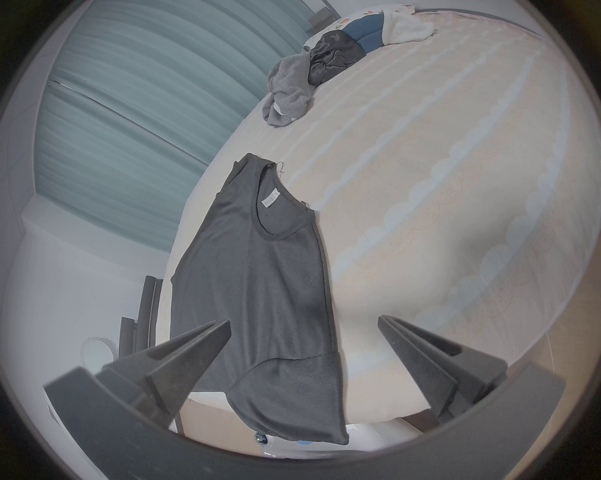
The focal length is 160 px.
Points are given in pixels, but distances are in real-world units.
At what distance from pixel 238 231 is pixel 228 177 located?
0.21m

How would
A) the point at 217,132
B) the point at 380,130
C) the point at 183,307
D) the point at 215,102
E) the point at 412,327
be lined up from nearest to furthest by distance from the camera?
the point at 412,327 → the point at 380,130 → the point at 183,307 → the point at 215,102 → the point at 217,132

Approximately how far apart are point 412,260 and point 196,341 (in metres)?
0.14

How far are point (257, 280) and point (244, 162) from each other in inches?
12.59

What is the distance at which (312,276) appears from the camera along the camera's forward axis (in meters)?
0.15

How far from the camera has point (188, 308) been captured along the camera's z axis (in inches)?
13.45

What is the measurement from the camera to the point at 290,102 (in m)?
0.29

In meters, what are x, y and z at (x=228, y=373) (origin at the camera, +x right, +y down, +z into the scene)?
(-0.099, 0.182, 0.171)

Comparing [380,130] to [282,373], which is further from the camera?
[380,130]

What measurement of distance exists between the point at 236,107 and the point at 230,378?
165.8 centimetres

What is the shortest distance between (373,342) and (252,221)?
23.0 centimetres

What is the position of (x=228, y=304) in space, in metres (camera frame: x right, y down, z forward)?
(-0.109, 0.098, 0.225)

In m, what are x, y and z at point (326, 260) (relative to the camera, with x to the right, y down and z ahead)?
(0.024, 0.019, 0.151)

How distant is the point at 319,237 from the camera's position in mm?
166

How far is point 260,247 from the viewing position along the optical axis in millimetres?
219

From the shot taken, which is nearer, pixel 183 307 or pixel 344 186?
pixel 344 186

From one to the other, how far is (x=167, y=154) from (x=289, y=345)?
1.87m

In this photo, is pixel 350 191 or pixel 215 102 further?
pixel 215 102

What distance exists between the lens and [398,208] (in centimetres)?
12.1

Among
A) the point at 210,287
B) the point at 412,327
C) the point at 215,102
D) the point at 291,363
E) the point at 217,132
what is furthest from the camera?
the point at 217,132

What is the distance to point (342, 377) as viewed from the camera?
3.93 inches

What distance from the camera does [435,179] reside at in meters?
0.10

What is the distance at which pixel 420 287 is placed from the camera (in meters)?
0.09
